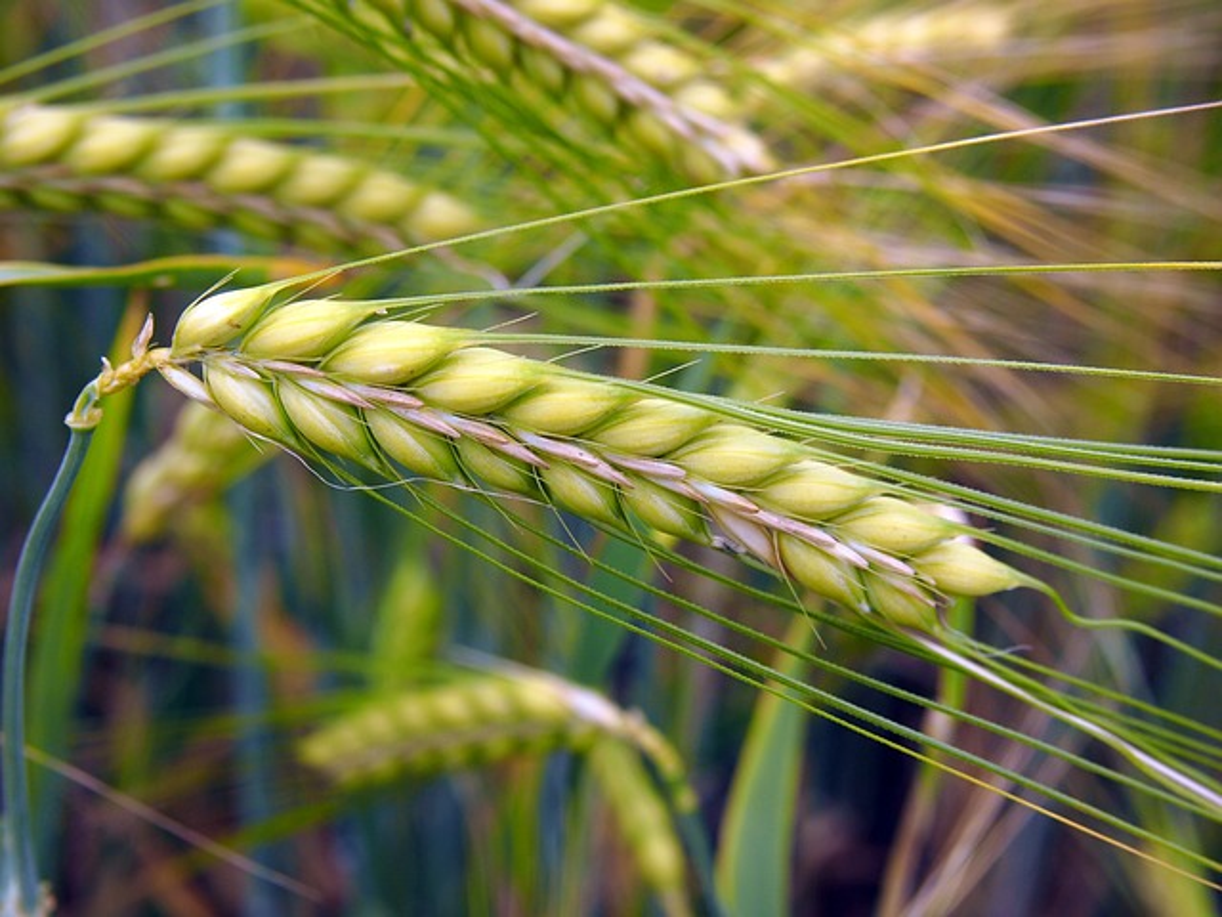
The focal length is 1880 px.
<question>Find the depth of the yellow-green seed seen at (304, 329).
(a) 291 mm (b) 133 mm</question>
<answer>b</answer>
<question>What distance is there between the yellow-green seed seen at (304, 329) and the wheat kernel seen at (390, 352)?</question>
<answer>6 mm</answer>
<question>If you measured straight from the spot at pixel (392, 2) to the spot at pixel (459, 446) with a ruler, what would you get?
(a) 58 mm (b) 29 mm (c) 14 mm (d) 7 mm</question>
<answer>a</answer>
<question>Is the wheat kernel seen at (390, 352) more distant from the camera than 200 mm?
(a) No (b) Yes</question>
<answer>a</answer>
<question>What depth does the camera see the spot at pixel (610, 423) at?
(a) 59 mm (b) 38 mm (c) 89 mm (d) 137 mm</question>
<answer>d</answer>
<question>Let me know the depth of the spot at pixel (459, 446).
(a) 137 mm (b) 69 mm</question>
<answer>a</answer>
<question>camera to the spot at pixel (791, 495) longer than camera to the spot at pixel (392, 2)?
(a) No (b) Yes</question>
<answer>a</answer>
